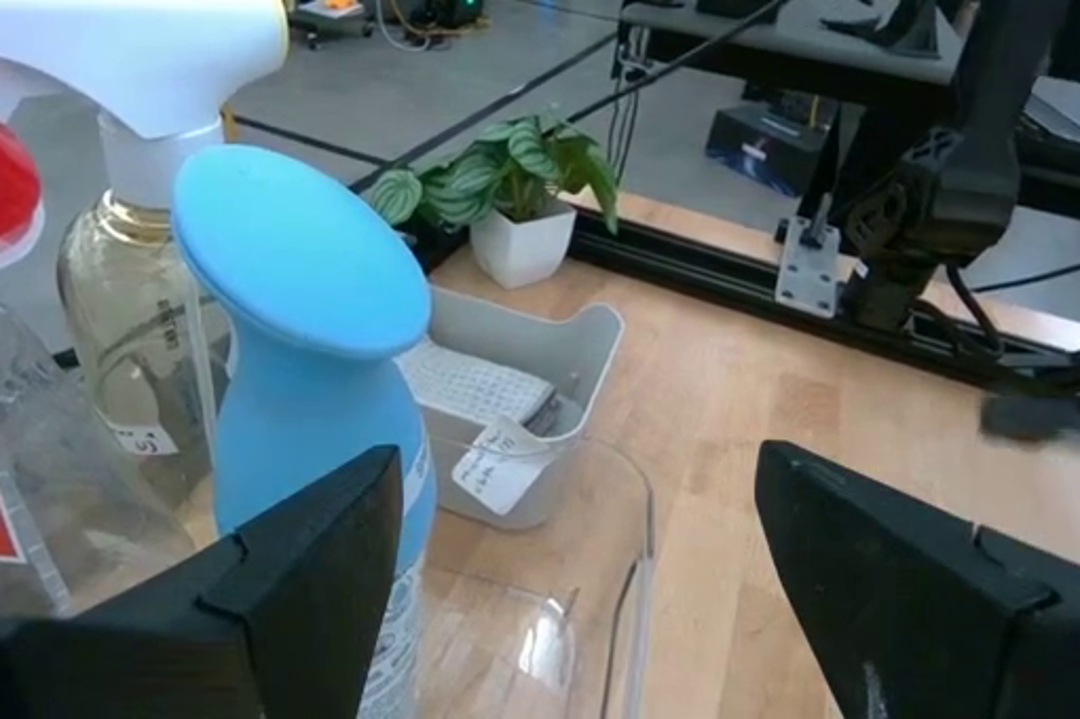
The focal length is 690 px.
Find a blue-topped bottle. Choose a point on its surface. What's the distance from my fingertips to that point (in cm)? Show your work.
Where the fingertips would meet: pixel (576, 465), depth ≈ 11.0 cm
Blue-topped bottle: pixel (307, 275), depth ≈ 13.6 cm
Forward = object depth - fingertip depth = 13.6 - 11.0 = 2.6 cm
Right of the fingertips ≈ -5.1 cm
Down from the fingertips ≈ -3.3 cm
Distance = √(forward² + right² + down²) = √(2.6² + (-5.1)² + (-3.3)²) = 6.6 cm
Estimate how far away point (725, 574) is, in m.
0.38
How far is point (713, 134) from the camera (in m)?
3.33
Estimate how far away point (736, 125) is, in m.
3.20
